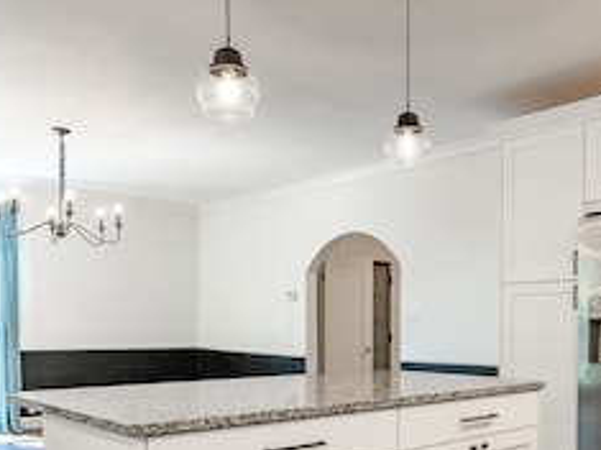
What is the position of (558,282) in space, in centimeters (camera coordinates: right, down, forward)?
(157, 35, 403)

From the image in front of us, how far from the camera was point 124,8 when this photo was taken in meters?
3.41

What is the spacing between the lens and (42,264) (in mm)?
7536

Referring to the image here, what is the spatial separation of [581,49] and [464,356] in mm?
2663

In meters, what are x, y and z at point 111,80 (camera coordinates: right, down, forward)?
(-1.08, -0.80, 4.39)

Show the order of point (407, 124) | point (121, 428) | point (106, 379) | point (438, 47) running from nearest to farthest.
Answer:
point (121, 428) < point (407, 124) < point (438, 47) < point (106, 379)

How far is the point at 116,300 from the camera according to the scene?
799cm

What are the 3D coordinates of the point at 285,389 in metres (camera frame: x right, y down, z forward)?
(-0.05, 0.59, 2.41)

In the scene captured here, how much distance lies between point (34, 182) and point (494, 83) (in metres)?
5.13

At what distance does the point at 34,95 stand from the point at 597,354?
378cm

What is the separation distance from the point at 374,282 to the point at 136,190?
2839 mm

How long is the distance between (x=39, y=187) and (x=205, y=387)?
5.71 metres

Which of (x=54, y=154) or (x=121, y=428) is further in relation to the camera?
(x=54, y=154)

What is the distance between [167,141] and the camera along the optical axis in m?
5.79

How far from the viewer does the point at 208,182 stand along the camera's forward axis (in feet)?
24.3

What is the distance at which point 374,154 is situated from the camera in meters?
6.03

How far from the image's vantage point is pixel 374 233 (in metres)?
6.35

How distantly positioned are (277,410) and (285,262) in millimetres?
5440

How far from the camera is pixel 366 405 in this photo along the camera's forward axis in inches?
83.7

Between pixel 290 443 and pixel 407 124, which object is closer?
pixel 290 443

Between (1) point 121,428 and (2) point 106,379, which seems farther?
(2) point 106,379

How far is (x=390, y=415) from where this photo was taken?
221 centimetres

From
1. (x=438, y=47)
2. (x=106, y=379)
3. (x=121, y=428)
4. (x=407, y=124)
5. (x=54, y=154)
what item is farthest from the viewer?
(x=106, y=379)
